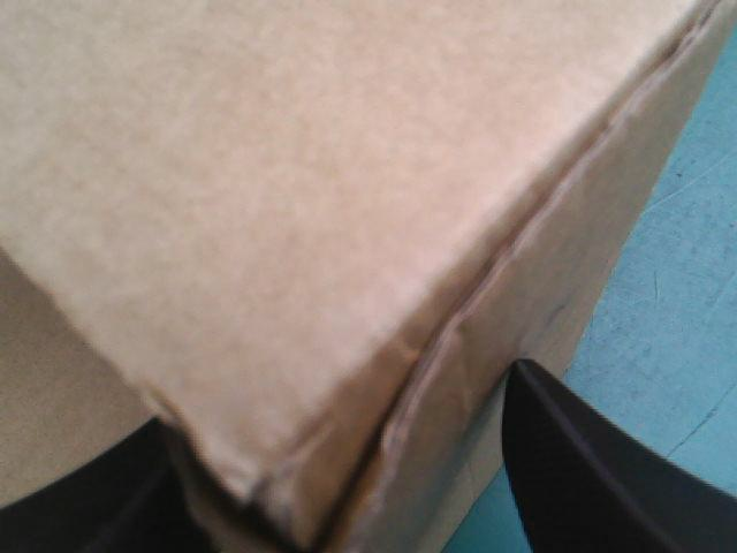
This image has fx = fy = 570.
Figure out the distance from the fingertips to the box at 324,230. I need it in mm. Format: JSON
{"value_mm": 56}
